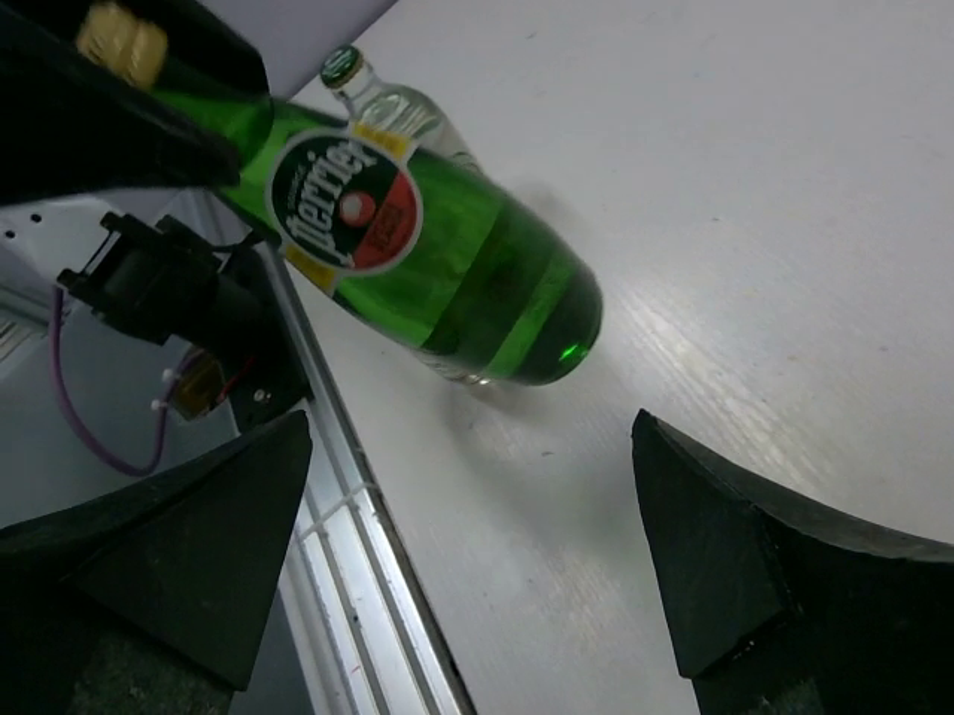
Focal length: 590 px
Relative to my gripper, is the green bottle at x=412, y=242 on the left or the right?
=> left
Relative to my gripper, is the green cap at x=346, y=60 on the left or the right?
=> left
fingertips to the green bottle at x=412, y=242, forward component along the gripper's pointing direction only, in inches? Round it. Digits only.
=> 2
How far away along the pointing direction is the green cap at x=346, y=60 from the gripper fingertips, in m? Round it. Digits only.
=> 0.24
